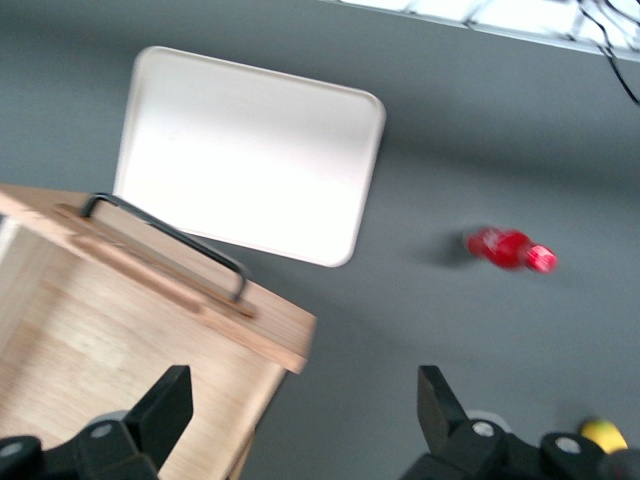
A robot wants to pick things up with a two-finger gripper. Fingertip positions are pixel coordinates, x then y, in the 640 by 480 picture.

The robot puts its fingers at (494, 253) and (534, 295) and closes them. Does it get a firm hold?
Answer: No

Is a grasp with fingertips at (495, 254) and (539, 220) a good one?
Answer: No

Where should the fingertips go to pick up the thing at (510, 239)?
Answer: [[518, 275], [530, 232]]

